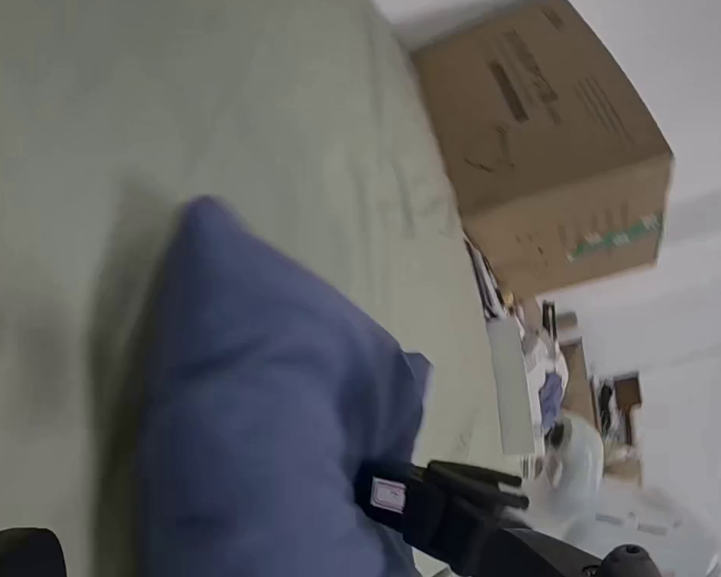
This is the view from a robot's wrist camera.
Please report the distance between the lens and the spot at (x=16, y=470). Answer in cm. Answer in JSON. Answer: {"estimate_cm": 10.1}
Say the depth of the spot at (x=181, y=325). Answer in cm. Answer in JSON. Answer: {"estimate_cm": 16.2}
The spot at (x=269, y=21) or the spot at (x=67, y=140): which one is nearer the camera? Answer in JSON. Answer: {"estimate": "spot at (x=67, y=140)"}
